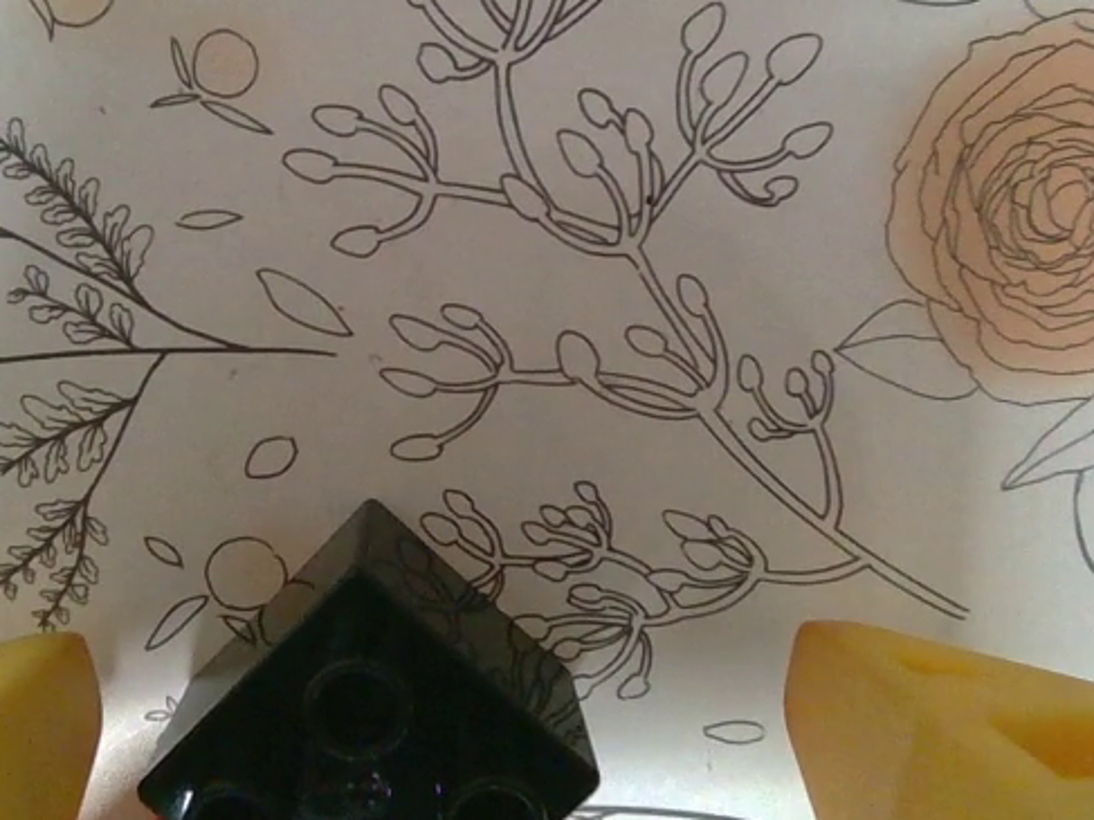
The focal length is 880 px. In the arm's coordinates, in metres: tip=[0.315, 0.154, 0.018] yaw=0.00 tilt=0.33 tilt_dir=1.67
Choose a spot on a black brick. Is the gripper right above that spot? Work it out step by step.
Black brick: pixel (371, 711)
Spot straight below the gripper: (444, 672)
Error right in the image ≈ -0.006 m
Error up in the image ≈ 0.006 m (measured in the arm's xy plane; from this camera angle, the point appears below the landing spot)
Image right, in the arm's axes = (cos(yaw), sin(yaw)) = (cos(0.00), sin(0.00)) = (1.000, 0.000)
Image up, in the arm's axes = (-sin(yaw), cos(yaw)) = (0.000, 1.000)
Move = error right × image right + error up × image up = -0.006 × (1.000, 0.000) + 0.006 × (0.000, 1.000) = (-0.006, 0.006) m
Target = tip + move = (0.315, 0.154) + (-0.006, 0.006) = (0.309, 0.160) m
Length of the move = √((-0.006)² + 0.006²) = 0.008 m
Lined up (within 0.02 m)? 0.008 < 0.02, so yes
